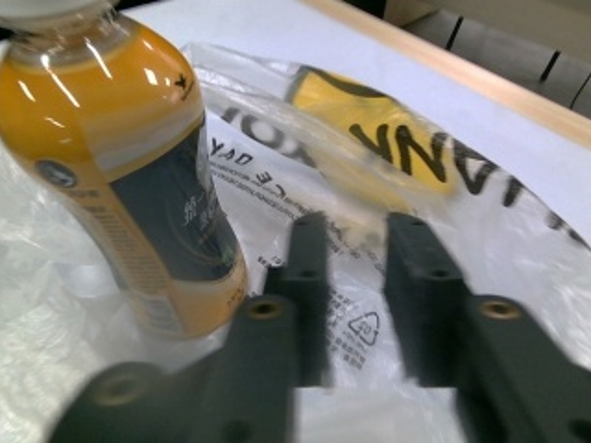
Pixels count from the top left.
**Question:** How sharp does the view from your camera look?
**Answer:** The image is rather soft and grainy, with your gripper's fingers blurred in the foreground.

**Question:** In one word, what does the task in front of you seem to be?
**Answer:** Grasping

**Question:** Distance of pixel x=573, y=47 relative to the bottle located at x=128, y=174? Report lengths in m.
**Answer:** Roughly 1.516 m

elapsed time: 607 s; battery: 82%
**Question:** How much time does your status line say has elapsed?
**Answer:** The elapsed time is 607 seconds.

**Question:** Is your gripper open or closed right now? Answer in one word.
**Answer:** Open

